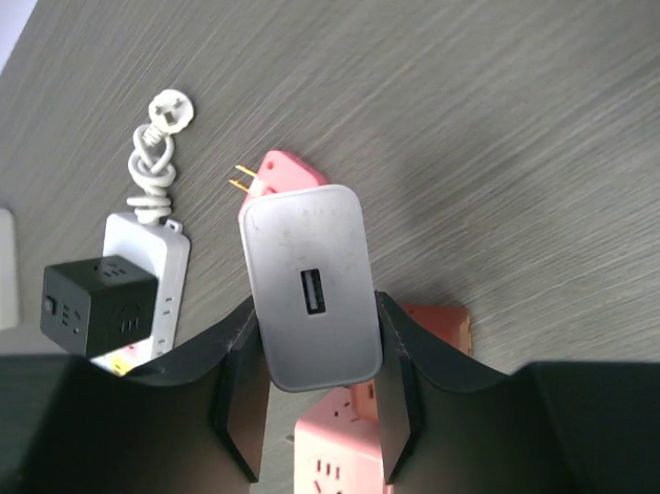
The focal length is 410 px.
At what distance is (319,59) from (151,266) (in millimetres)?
212

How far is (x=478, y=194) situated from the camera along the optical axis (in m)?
0.240

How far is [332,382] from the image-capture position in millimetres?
115

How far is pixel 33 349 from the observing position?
0.522m

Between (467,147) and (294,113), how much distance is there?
0.125 meters

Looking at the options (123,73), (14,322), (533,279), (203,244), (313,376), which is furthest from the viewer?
(14,322)

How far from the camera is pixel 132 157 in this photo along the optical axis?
34.4 centimetres

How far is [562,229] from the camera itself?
22.0 centimetres

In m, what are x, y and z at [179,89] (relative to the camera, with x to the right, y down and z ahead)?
(-0.127, -0.133, 0.346)

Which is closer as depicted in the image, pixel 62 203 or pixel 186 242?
pixel 186 242

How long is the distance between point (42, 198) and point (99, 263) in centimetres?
20.6

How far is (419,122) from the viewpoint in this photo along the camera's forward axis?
25.2 cm

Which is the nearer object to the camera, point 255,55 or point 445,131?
point 445,131

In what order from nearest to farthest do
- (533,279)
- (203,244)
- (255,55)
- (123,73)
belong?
(533,279)
(255,55)
(203,244)
(123,73)

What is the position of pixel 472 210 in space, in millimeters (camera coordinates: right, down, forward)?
(84, -22, 242)

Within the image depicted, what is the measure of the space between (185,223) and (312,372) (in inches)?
11.08

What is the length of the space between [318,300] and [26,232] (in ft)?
1.728

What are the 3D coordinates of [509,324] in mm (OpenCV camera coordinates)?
(105, 45, 239)

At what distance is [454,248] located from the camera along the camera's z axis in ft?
0.820

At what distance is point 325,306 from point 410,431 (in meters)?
0.049

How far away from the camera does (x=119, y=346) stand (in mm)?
323

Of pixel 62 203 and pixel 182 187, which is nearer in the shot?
pixel 182 187

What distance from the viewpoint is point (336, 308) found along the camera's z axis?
0.113 meters
